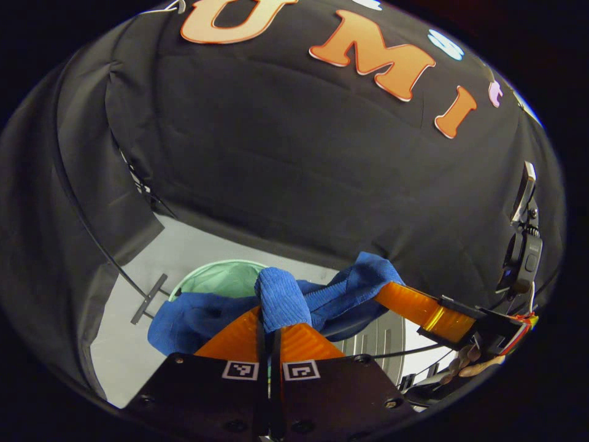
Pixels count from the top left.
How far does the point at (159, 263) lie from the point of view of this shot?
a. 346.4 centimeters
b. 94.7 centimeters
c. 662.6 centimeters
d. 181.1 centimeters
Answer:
b
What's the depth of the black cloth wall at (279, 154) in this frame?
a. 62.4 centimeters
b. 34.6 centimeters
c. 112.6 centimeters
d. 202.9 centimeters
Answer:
a
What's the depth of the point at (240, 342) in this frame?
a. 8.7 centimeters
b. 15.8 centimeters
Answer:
a
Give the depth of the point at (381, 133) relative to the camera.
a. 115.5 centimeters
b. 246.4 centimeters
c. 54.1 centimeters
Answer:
c
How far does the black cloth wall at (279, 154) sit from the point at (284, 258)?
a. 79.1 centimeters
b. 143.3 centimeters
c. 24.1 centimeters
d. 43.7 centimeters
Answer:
a
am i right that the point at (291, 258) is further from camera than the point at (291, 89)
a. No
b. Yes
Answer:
b
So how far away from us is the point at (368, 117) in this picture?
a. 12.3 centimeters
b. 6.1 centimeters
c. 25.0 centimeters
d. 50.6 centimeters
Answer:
d
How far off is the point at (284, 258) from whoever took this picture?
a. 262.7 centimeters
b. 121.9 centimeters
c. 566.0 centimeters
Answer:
b
